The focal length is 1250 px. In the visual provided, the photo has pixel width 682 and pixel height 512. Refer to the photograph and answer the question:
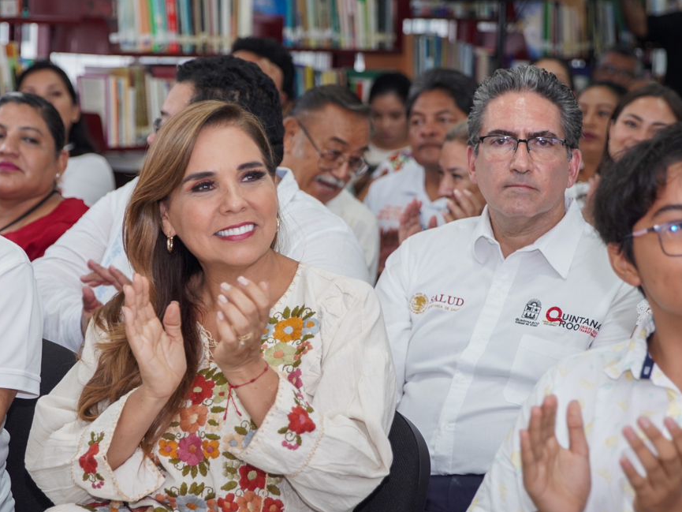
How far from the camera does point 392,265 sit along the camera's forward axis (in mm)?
2721

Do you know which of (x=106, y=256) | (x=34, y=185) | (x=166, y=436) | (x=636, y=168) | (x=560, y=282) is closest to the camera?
(x=636, y=168)

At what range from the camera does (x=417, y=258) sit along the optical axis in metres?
2.71

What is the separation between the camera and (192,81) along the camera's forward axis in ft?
10.1

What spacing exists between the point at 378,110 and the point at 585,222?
3.39 metres

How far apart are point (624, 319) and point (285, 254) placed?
75cm

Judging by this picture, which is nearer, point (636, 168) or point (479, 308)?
point (636, 168)

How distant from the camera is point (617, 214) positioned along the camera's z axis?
170cm

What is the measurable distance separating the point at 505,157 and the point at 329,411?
35.7 inches

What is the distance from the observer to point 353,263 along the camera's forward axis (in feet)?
9.45

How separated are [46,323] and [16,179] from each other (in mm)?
841

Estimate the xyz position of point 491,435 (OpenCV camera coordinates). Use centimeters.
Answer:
(30, 35, 245)

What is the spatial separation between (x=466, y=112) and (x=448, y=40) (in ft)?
10.7

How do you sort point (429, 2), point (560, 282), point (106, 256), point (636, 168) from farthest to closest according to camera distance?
point (429, 2)
point (106, 256)
point (560, 282)
point (636, 168)

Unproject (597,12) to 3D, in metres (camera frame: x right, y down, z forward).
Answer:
(1.77, -1.68, 8.77)

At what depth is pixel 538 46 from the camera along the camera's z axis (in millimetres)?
8382

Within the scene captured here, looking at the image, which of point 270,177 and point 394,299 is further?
point 394,299

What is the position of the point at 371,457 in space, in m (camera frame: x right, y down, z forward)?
(0.05, 0.30, 1.86)

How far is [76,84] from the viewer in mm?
5943

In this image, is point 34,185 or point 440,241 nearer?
point 440,241

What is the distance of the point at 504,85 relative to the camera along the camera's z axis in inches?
107

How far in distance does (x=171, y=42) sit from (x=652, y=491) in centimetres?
497

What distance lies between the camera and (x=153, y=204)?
7.23 ft
